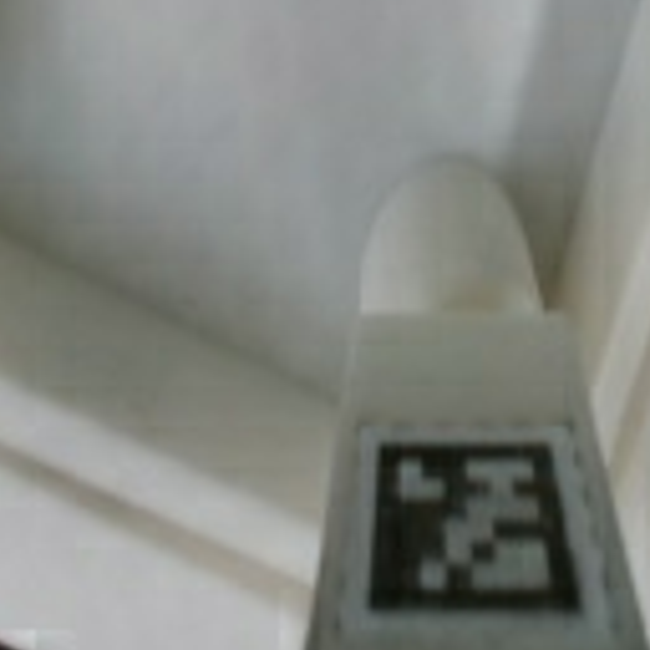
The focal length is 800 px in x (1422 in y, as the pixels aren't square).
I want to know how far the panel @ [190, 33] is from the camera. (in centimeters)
13.7 centimeters
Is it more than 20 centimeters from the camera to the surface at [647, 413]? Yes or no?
no
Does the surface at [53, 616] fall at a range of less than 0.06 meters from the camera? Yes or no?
no
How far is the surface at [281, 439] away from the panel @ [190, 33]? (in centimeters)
4.2 centimeters
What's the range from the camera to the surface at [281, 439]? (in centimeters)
14.3 centimeters
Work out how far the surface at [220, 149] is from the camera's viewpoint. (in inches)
5.6 inches
